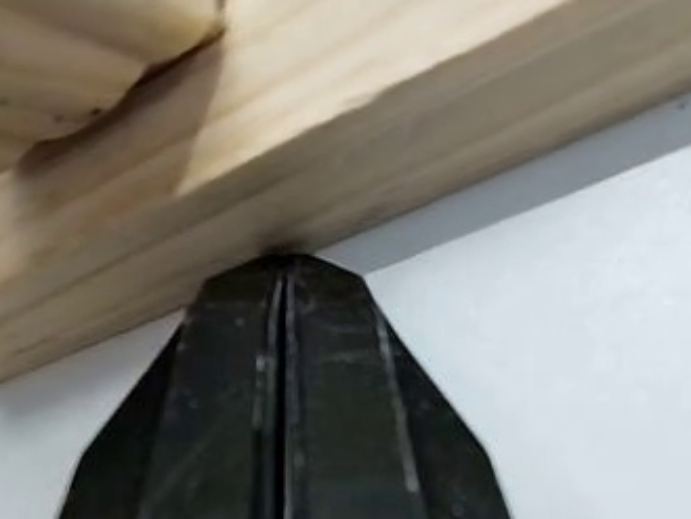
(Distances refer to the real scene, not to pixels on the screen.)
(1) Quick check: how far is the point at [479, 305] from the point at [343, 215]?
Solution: ~2.1 centimetres
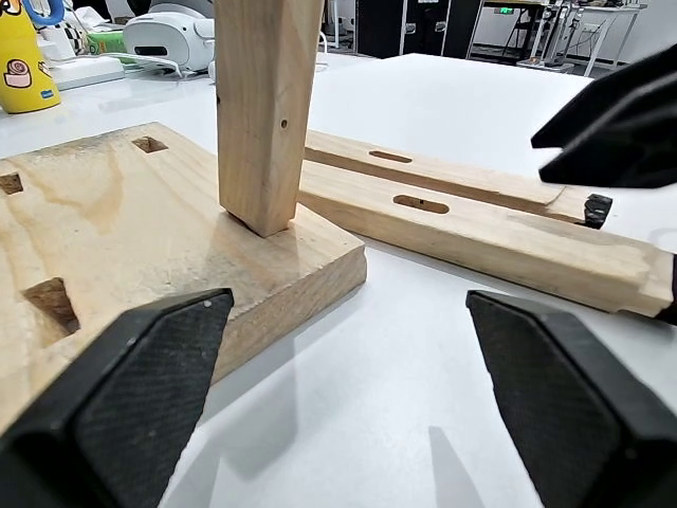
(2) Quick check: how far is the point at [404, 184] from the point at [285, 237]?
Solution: ~8.8 centimetres
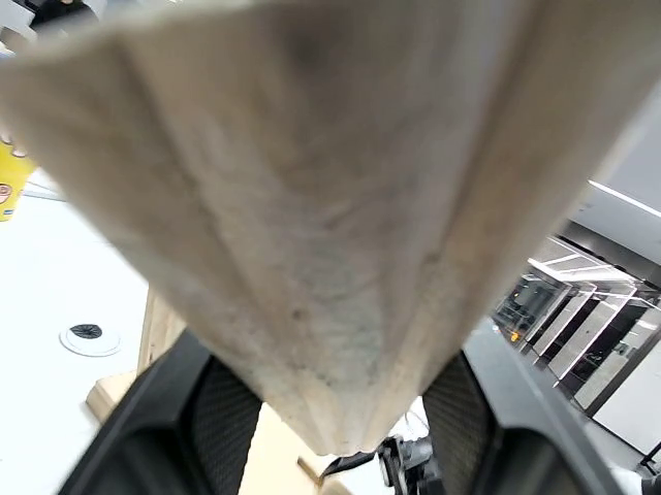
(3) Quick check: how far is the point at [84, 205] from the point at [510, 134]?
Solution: ~5.3 centimetres
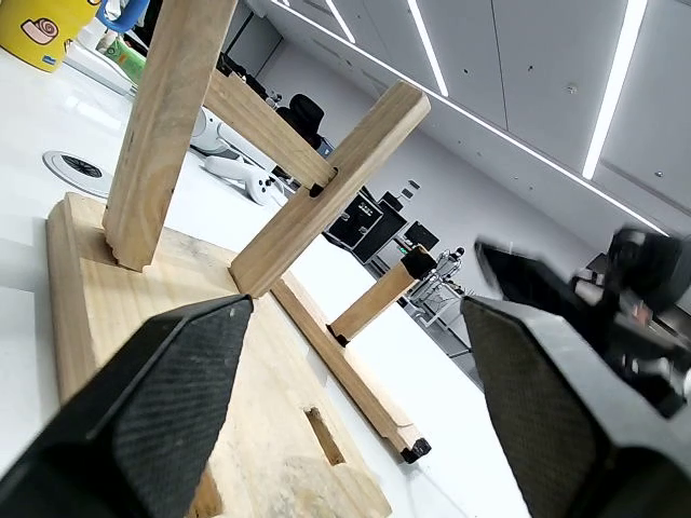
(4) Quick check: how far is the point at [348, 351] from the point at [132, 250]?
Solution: ~20.0 centimetres
